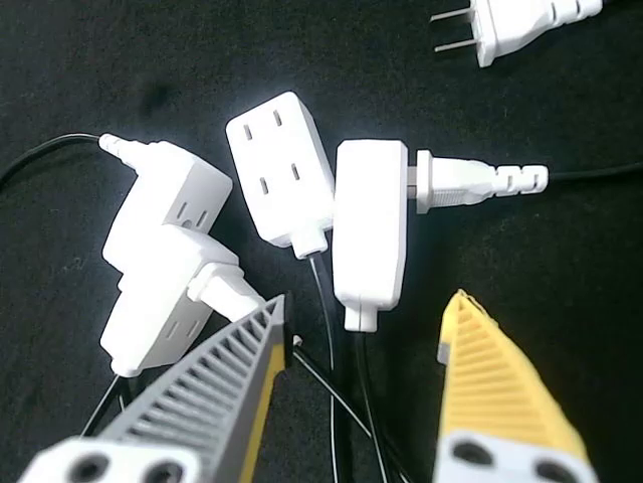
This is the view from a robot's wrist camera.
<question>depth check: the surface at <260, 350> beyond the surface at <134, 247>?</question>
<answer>No</answer>
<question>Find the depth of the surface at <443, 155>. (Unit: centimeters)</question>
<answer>15.9 cm</answer>
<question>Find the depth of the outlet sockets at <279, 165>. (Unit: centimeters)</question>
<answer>15.8 cm</answer>
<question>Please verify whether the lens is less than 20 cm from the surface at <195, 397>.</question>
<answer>Yes</answer>
